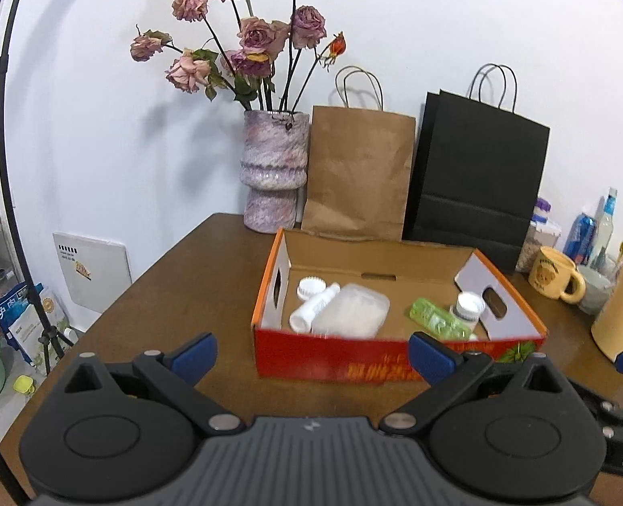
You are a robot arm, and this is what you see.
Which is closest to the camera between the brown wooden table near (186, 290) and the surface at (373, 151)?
The brown wooden table near (186, 290)
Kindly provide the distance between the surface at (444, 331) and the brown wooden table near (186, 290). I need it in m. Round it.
0.35m
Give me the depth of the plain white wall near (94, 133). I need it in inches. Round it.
26in
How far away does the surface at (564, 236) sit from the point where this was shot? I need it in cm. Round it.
61cm
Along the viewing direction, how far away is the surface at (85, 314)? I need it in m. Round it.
1.00m
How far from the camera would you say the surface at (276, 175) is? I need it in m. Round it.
0.53m
